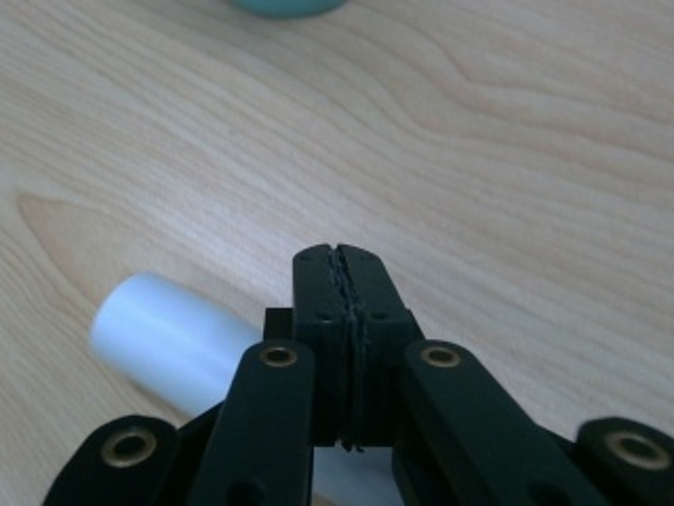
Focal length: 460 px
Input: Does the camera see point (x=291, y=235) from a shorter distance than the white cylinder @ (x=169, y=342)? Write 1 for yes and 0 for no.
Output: 0
